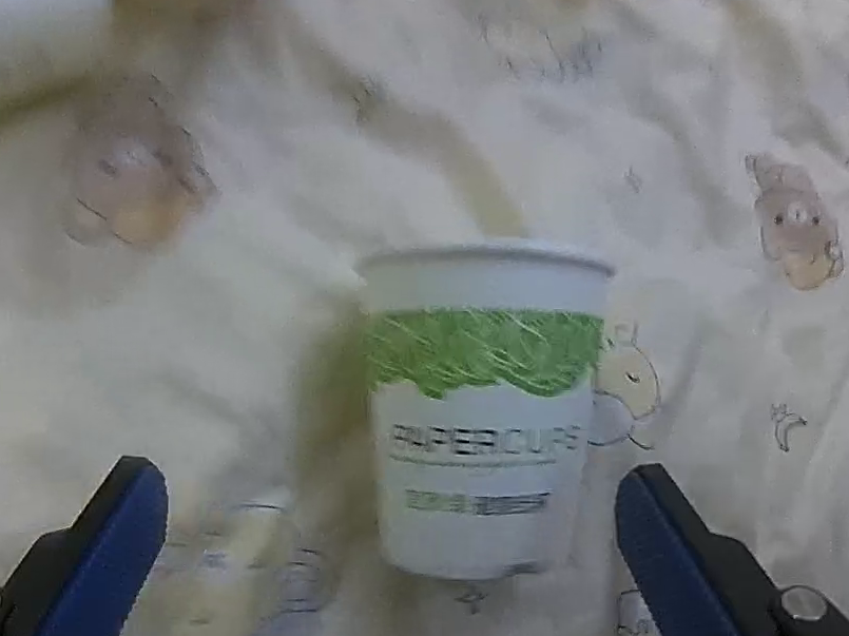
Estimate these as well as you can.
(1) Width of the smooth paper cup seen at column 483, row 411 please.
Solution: 2.2 inches
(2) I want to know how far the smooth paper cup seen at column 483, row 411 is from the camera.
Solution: 5.8 inches
